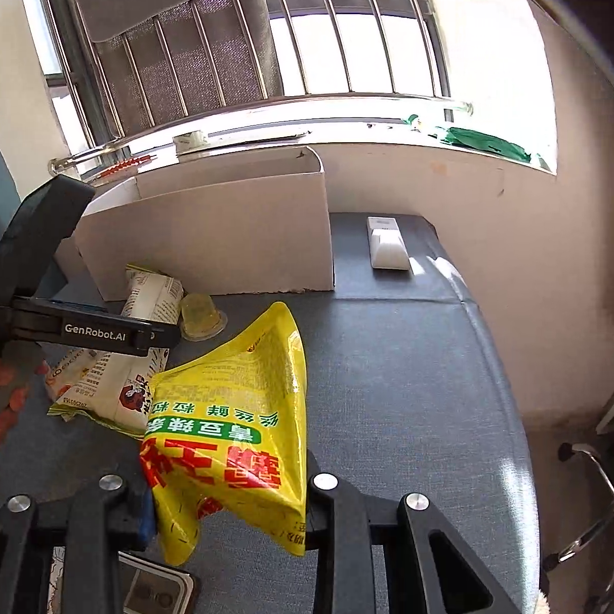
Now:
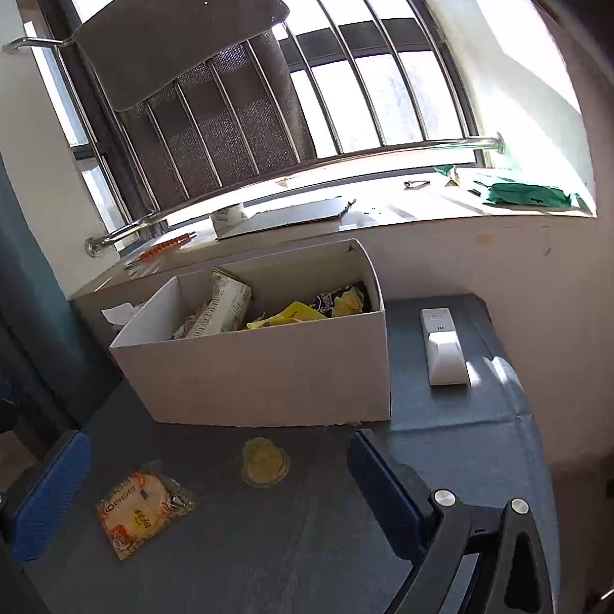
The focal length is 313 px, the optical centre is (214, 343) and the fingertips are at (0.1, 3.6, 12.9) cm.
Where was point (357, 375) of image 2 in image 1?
[298, 235]
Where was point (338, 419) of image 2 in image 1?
[283, 286]
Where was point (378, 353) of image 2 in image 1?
[318, 215]
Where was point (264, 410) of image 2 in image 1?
[209, 277]
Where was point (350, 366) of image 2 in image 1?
[290, 225]
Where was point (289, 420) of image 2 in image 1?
[234, 287]
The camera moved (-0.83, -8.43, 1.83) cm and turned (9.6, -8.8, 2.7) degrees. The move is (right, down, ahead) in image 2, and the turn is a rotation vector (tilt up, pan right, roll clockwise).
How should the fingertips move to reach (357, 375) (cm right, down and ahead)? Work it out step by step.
In image 1: (298, 235)
Lens distortion: too large to triangulate
Depth ≈ 24.1 cm
Right of the camera ≈ 12.0 cm
Down from the camera ≈ 2.7 cm
From the fingertips = (right, down, depth) − fingertips = (12.0, 2.7, 24.1) − (0.1, 3.6, 12.9) = (11.9, -0.9, 11.2) cm
Between the fingers? no
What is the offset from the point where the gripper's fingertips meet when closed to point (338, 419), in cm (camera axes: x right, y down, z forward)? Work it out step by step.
In image 1: (283, 286)
Lens distortion: too large to triangulate
Depth ≈ 27.8 cm
Right of the camera ≈ 12.0 cm
Down from the camera ≈ 7.3 cm
From the fingertips = (right, down, depth) − fingertips = (12.0, 7.3, 27.8) − (0.1, 3.6, 12.9) = (11.9, 3.7, 14.9) cm
Between the fingers? no
